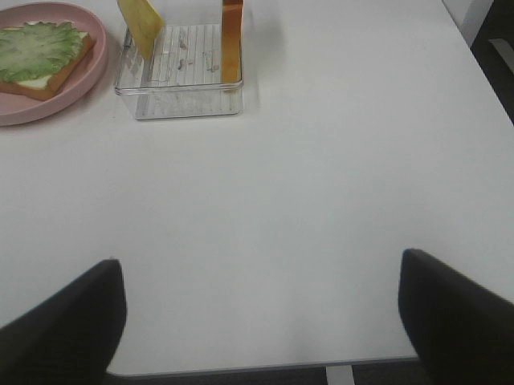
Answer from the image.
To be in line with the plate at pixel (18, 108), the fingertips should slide 25.7 cm to the left.
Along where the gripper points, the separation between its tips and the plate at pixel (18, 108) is 35.3 cm.
